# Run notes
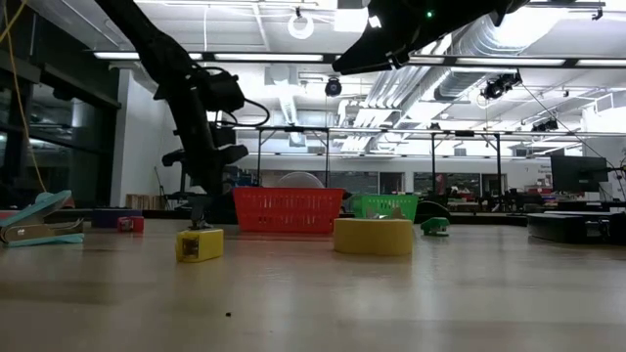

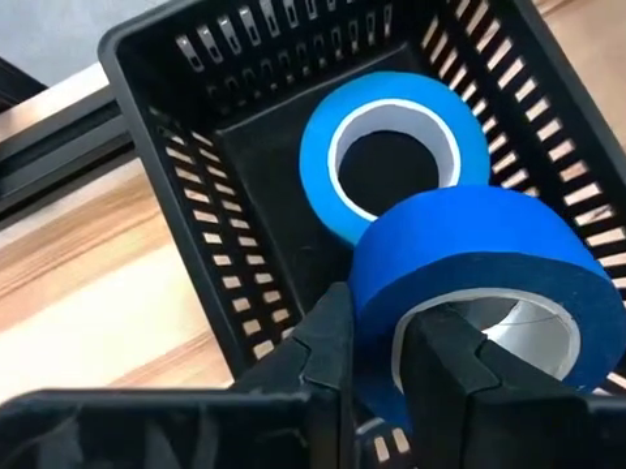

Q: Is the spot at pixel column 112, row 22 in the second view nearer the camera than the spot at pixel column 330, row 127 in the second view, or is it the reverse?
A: the spot at pixel column 330, row 127 in the second view
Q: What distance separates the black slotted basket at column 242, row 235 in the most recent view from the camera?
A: 14.4 centimetres
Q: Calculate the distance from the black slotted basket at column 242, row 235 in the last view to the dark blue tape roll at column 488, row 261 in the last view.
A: 8.8 centimetres
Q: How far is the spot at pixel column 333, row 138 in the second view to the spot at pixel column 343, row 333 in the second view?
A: 7.6 centimetres
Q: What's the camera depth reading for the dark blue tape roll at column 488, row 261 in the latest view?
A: 7.6 centimetres
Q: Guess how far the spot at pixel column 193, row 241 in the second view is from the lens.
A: 10.7 centimetres
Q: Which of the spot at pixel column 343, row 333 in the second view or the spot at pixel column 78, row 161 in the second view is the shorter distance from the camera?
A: the spot at pixel column 343, row 333 in the second view
